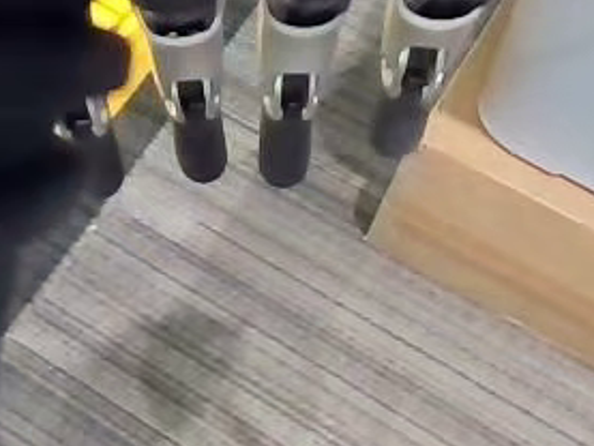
distance camera the spot at x=84, y=24
In metres, please. Leave out the unit.
0.066
Please determine how far apart the spot at x=547, y=292 and the spot at x=316, y=211 are. In metres, please. Leave out the unit.
0.213
Could you figure out which of the spot at x=316, y=211 and the spot at x=9, y=402 is farther away?
spot at x=316, y=211
How much distance separates the camera from the spot at x=457, y=232? In metres, please. Leave out the unit.
0.596
I'm checking: the spot at x=547, y=292 further than 0.9m from the camera? Yes or no?
no
Less than 1m from the camera: is that where the spot at x=290, y=440 is? Yes or no?
yes
Please report the distance between the lens and the spot at x=112, y=286. In metres, please. Leave out the unit.
0.608
The spot at x=290, y=440 to the spot at x=112, y=286, how far? In metres, please. Leave out the unit.
0.214
